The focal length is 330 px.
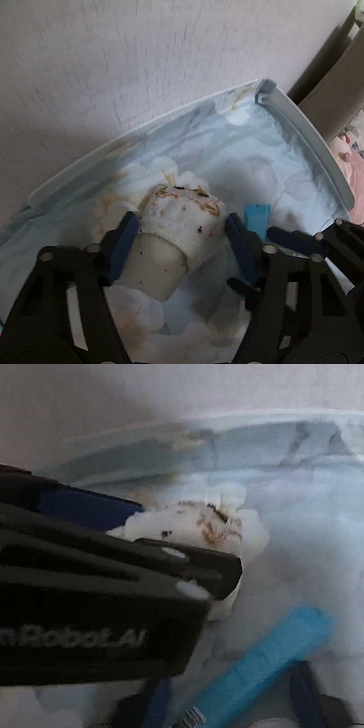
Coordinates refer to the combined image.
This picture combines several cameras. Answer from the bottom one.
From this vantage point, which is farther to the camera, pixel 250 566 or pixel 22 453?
pixel 22 453

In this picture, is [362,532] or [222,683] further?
[362,532]

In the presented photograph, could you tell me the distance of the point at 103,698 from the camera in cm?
13.0

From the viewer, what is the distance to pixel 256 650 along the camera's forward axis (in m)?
0.11

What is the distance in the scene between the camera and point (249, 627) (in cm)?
13.1

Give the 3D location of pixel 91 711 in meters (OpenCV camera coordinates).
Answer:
(-0.042, 0.070, 0.127)

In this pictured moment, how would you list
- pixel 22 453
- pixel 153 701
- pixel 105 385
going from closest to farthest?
1. pixel 153 701
2. pixel 105 385
3. pixel 22 453

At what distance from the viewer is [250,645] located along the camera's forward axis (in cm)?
12.6

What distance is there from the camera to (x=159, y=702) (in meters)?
0.10

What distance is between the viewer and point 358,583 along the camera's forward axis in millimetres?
128

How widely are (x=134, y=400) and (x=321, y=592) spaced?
5.31 inches

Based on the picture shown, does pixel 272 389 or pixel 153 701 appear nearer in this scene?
pixel 153 701

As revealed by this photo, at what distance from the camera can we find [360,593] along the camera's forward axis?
0.12 meters

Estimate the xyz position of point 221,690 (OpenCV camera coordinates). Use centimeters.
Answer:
(1.3, 5.1, 10.8)

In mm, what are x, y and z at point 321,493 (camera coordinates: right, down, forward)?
(72, -29, 160)

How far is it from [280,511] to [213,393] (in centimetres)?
6.9

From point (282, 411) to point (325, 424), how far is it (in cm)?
2.3

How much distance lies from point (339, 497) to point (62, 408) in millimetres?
163

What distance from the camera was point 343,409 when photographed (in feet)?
0.45

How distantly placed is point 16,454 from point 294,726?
23.3 centimetres

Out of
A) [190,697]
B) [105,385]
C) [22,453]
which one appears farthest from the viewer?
[22,453]

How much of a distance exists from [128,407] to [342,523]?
0.13m

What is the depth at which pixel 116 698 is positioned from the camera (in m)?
0.13
